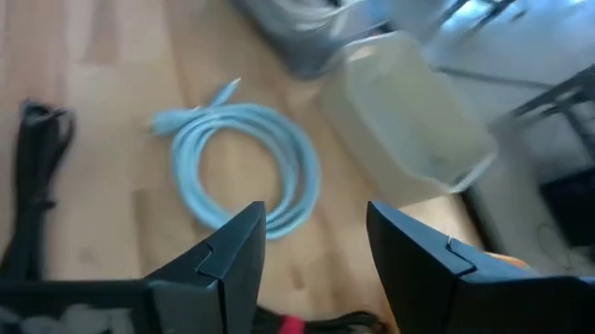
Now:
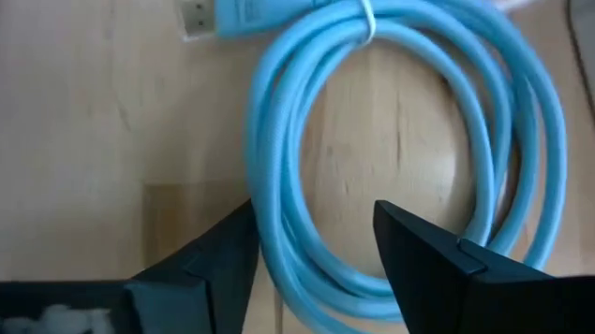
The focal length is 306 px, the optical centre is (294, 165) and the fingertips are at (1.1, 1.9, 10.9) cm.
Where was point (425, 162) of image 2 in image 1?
[256, 173]
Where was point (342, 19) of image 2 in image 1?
[205, 121]
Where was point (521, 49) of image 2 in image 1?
[286, 124]
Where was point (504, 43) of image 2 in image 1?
[279, 123]
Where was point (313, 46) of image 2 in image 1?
[194, 131]
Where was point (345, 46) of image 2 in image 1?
[209, 130]
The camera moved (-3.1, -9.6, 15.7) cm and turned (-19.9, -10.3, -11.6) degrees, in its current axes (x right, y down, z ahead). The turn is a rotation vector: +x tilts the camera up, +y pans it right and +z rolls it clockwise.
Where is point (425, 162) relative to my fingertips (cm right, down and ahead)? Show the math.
Match in image 1: (256, 173)
Lens distortion: small
With the camera's turn undone = (256, 173) rotated by (19.9, 10.3, 11.6) degrees = (321, 61)
Shift in x = 321 − 425 = -104 px
Pixels from centre = 321 − 294 = 27 px
Depth = (focal length × move right − pixels from centre × move ahead) ÷ shift = (306 × (-3.1) − 27 × 15.7) ÷ (-104) = (-948.6 − 423.9) ÷ (-104) = -1372.5 ÷ (-104) = 13.2 cm
Right of the camera = (x − centre x) × depth ÷ focal length = (425 − 294) × 13.2 ÷ 306 = 5.7 cm
Down from the camera = (y − centre y) × depth ÷ focal length = (162 − 165) × 13.2 ÷ 306 = -0.1 cm
Offset = (right, down, depth) − fingertips = (5.7, -0.1, 13.2) − (1.1, 1.9, 10.9) = (4.6, -2.0, 2.3) cm
Would closing now pinch that exact spot? no
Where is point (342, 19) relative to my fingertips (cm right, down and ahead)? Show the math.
Match in image 1: (205, 121)
Lens distortion: small
With the camera's turn undone = (205, 121) rotated by (19.9, 10.3, 11.6) degrees = (278, -8)
Shift in x = 278 − 342 = -64 px
Pixels from centre = 278 − 294 = -16 px
Depth = (focal length × move right − pixels from centre × move ahead) ÷ shift = (306 × (-3.1) − (-16) × 15.7) ÷ (-64) = (-948.6 − (-251.2)) ÷ (-64) = -697.4 ÷ (-64) = 10.9 cm
Right of the camera = (x − centre x) × depth ÷ focal length = (342 − 294) × 10.9 ÷ 306 = 1.7 cm
Down from the camera = (y − centre y) × depth ÷ focal length = (19 − 165) × 10.9 ÷ 306 = -5.2 cm
Offset = (right, down, depth) − fingertips = (1.7, -5.2, 10.9) − (1.1, 1.9, 10.9) = (0.6, -7.1, 0.0) cm
Would closing now pinch that exact spot? no
